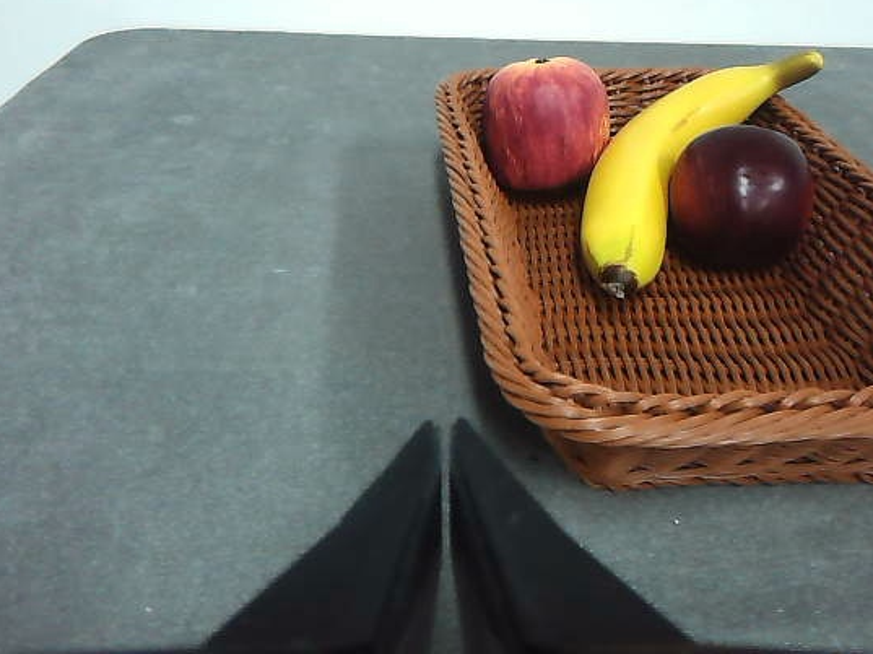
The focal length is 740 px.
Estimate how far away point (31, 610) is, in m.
0.217
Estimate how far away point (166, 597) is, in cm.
22.2
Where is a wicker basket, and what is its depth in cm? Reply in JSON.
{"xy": [808, 368], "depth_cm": 30.6}
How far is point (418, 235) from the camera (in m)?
0.403
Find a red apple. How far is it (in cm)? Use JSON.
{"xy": [548, 117], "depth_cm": 37.8}
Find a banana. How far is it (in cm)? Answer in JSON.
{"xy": [626, 191], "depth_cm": 34.6}
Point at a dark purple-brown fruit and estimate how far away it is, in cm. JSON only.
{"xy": [743, 181], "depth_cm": 33.1}
